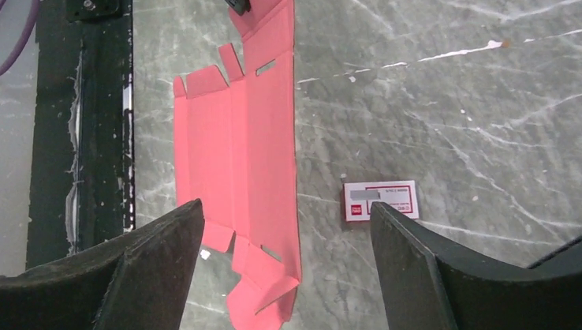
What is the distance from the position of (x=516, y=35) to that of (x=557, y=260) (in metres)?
0.245

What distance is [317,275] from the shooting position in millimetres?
328

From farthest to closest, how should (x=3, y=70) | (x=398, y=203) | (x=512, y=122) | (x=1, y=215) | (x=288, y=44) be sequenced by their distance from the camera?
1. (x=3, y=70)
2. (x=1, y=215)
3. (x=512, y=122)
4. (x=398, y=203)
5. (x=288, y=44)

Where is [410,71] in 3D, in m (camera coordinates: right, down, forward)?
(0.133, -0.104, 0.377)

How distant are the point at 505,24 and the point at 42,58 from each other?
0.556m

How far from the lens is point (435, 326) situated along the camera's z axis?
0.256 ft

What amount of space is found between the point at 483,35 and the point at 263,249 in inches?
13.50

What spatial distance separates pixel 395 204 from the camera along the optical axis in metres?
0.323

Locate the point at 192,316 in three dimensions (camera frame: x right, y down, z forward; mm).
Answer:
(-94, 146, 329)

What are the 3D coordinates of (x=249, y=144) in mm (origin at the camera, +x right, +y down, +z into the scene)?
(-31, -15, 255)

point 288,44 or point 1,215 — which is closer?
point 288,44

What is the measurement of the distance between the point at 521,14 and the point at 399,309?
419 mm

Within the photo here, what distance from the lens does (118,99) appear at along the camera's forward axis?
0.407 meters

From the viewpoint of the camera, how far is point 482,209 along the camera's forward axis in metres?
0.328

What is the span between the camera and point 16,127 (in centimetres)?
40.8

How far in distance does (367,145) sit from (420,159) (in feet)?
0.182

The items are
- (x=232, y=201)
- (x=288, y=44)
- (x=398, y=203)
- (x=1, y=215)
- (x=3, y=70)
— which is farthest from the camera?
(x=3, y=70)

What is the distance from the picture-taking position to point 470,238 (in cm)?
32.2

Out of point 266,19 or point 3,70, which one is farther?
point 3,70

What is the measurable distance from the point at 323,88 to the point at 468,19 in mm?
186

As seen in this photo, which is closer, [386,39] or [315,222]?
[315,222]

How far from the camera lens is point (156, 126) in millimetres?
392

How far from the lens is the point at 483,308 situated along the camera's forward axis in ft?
0.190
